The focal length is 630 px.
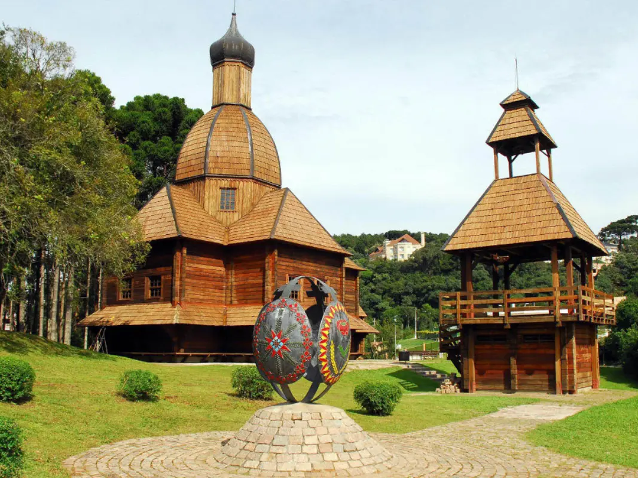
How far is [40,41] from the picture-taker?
22936 millimetres

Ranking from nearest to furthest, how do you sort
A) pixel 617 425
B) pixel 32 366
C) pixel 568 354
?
1. pixel 617 425
2. pixel 32 366
3. pixel 568 354

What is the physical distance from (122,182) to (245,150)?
992cm

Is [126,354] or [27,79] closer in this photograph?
[27,79]

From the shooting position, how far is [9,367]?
1396 centimetres

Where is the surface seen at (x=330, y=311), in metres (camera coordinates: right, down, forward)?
(0.21, 1.34, 11.51)

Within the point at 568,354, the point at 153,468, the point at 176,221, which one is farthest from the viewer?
the point at 176,221

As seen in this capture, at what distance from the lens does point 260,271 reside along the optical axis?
2986 cm

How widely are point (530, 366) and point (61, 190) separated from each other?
18.6 metres

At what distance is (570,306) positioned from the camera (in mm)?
22819

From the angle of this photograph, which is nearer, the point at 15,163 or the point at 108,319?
the point at 15,163

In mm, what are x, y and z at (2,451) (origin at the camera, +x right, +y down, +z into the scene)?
(-4255, 2856, 8510)

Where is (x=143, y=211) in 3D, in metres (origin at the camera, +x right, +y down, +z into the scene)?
(-8.93, -1.38, 32.02)

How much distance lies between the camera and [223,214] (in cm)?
3286

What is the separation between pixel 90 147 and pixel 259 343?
15319 millimetres

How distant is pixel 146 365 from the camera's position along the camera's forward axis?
24.2 metres

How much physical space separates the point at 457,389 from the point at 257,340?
615 inches

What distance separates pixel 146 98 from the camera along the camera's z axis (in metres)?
45.7

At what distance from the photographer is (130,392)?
16.2m

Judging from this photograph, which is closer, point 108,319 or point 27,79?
point 27,79

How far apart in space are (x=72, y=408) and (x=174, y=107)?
3395cm

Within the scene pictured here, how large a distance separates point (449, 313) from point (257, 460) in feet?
51.3

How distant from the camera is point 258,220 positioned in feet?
103
